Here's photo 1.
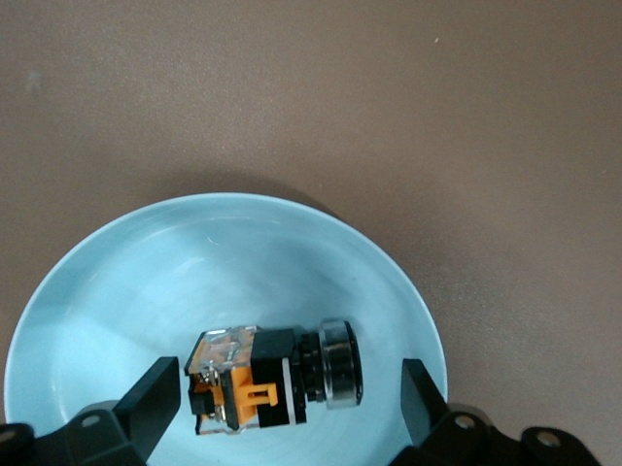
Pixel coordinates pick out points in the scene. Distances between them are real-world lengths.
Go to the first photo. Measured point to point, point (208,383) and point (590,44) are 217 mm apart.
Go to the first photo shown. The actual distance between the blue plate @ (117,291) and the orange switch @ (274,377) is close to 79 mm.
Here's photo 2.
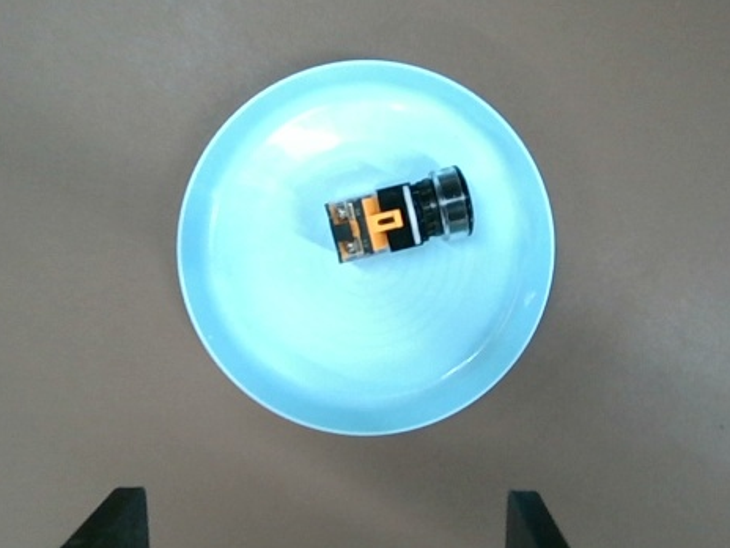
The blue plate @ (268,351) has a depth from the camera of 320 mm.
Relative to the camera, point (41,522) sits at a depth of 340 mm.
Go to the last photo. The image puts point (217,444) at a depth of 335 mm.
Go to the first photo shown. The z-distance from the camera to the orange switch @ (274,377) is 142 mm.
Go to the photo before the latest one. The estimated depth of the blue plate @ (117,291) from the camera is 163 mm.
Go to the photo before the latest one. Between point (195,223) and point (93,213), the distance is 47 mm.
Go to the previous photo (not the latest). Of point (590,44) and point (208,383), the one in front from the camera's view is point (208,383).
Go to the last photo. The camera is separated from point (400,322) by 321 mm.
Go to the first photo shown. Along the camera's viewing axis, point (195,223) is 158 mm out.
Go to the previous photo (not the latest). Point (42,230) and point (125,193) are 40 mm apart.
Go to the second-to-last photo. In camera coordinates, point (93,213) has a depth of 163 mm.
